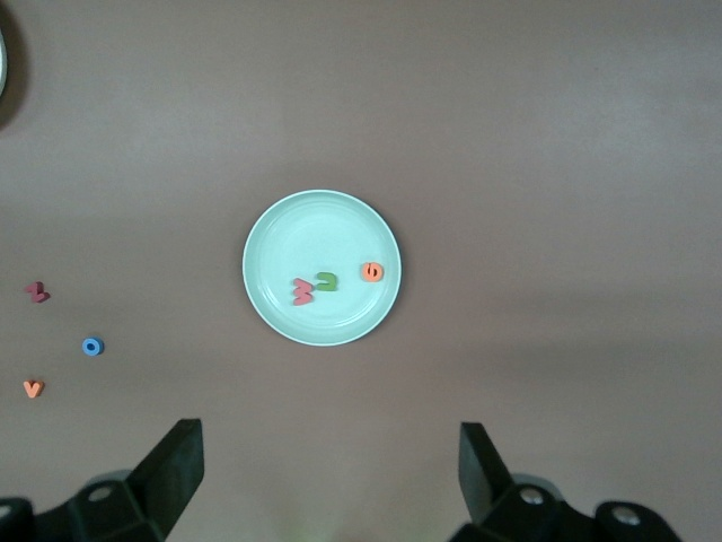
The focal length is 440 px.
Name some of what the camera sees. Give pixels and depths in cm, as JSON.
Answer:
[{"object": "green plate", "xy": [320, 225], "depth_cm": 55.4}]

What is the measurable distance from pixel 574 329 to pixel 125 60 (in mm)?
666

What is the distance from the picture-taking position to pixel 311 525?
64.6 centimetres

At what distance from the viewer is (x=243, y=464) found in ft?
2.073

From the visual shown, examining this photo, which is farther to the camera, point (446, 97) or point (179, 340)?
point (179, 340)

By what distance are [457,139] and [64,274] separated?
1.809 ft

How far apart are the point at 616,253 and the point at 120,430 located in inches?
28.65

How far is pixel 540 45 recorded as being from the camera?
1.680 ft

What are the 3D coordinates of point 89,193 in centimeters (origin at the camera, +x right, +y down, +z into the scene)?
(-36.0, -10.4, 56.8)

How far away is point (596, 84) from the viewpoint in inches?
20.36

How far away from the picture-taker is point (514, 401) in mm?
595

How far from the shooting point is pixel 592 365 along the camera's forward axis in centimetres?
58.1

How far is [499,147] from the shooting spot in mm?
535

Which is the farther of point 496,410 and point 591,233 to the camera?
point 496,410

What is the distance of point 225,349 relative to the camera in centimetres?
60.0

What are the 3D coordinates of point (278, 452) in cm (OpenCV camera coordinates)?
(-12.3, 25.8, 62.5)

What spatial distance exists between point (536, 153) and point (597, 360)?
0.940 ft
